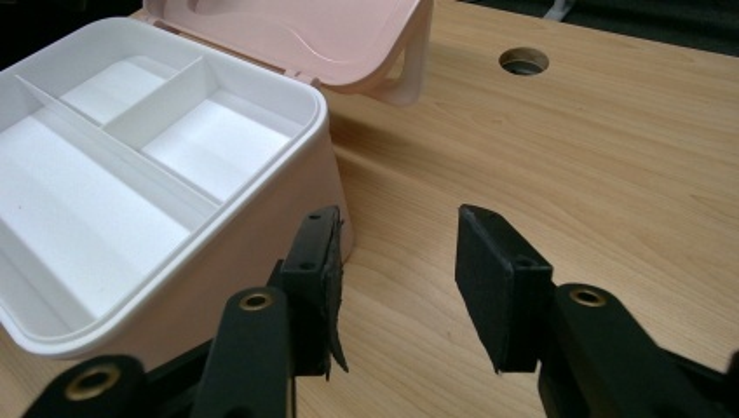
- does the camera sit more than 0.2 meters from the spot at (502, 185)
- Yes.
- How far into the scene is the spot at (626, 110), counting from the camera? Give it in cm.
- I'd say 33.6 centimeters.
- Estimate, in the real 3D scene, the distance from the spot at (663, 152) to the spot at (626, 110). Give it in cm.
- Somewhere around 5.3 centimeters.
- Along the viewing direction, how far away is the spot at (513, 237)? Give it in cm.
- 8.2 centimeters from the camera.
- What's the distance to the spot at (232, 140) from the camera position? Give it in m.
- The camera is 0.217 meters from the spot at (232, 140).
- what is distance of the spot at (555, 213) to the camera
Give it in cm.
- Looks like 28.5 centimeters.
